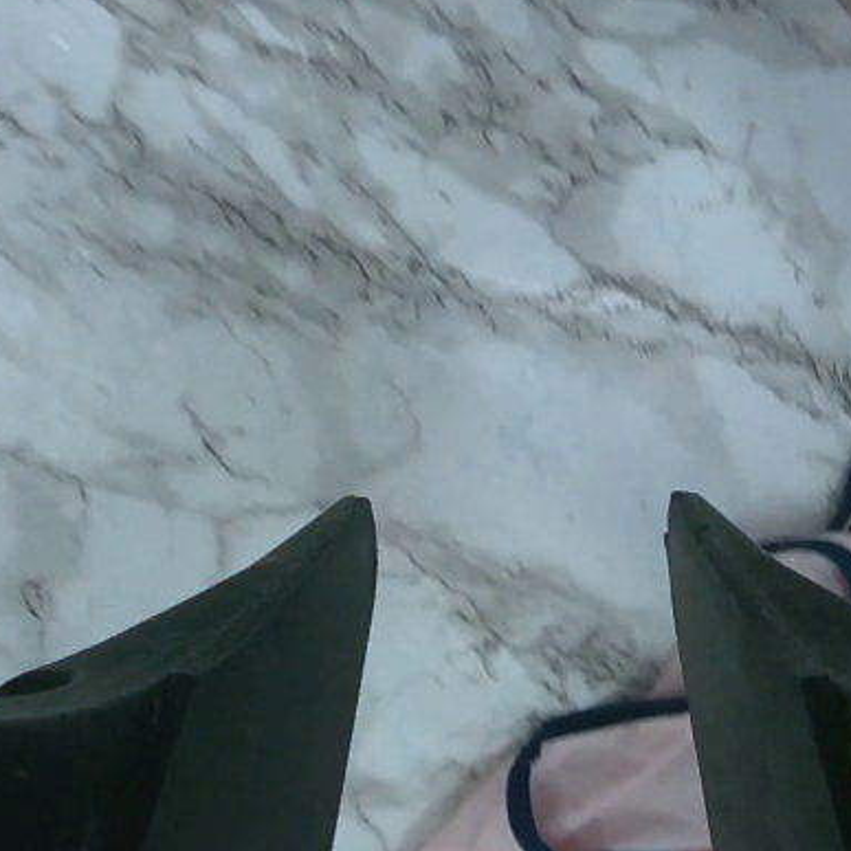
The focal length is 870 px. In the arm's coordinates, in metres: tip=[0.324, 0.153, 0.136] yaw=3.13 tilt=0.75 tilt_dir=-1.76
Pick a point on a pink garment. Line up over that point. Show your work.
Pink garment: at (583, 832)
Where the gripper would land: (469, 411)
Offset right in the image: about 0.034 m
Offset up in the image: about -0.139 m
Image right, in the arm's axes = (cos(yaw), sin(yaw)) = (cos(3.13), sin(3.13)) = (-1.000, 0.012)
Image up, in the arm's axes = (-sin(yaw), cos(yaw)) = (-0.012, -1.000)
Move = offset right * image right + offset up * image up = 0.034 * (-1.000, 0.012) + (-0.139) * (-0.012, -1.000) = (-0.032, 0.139) m
Target = tip + move = (0.324, 0.153) + (-0.032, 0.139) = (0.292, 0.292) m
Distance to move = sqrt((-0.032)^2 + 0.139^2) = 0.143 m
Lined up before moving (within 0.02 m)? 0.143 >= 0.02, so no
